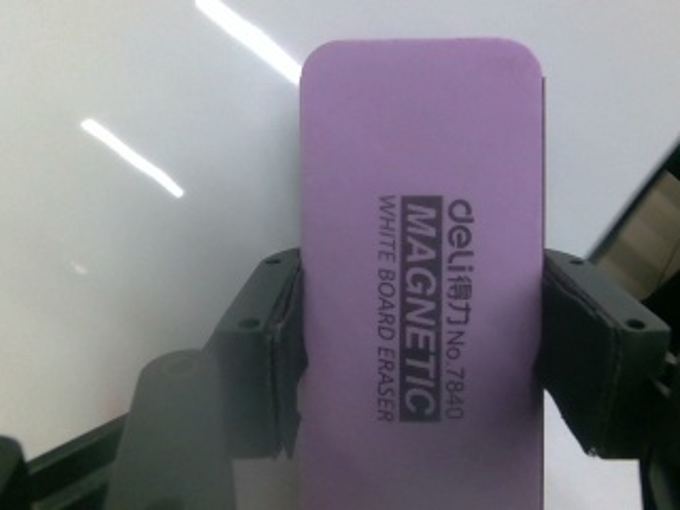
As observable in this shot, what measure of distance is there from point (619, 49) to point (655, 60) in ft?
0.035

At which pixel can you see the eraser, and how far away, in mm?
[421, 277], 82 mm

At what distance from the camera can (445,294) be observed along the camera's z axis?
0.270ft

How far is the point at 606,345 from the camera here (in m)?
0.064

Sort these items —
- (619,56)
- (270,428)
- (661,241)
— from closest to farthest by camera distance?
(270,428) < (619,56) < (661,241)

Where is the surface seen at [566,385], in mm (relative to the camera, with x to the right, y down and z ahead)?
(38, 22, 75)

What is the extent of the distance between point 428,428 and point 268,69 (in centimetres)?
9.3

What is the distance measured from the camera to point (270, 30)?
119 mm

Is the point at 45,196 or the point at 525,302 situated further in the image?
the point at 45,196

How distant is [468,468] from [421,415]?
0.044ft

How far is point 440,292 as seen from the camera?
8.2 cm

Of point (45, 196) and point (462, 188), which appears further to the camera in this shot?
point (45, 196)

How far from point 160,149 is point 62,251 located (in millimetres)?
36

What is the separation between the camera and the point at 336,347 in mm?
85

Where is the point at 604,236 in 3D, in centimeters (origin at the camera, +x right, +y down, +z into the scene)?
(7.2, -0.5, 12.0)

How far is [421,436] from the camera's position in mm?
84

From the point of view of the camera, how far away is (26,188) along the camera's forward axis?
0.122 m

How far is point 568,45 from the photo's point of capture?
0.118 metres
